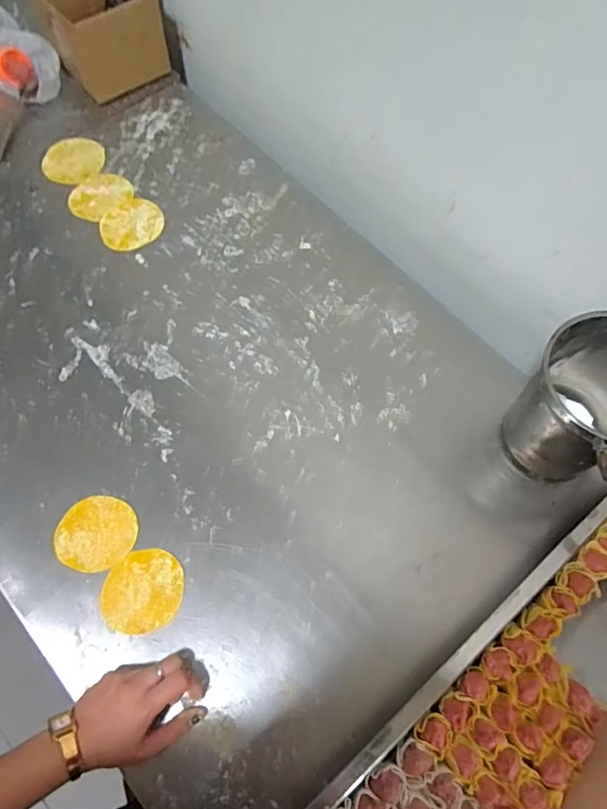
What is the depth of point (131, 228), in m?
0.686
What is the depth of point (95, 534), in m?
0.534
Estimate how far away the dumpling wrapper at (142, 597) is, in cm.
51.3
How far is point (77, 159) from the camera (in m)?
0.715
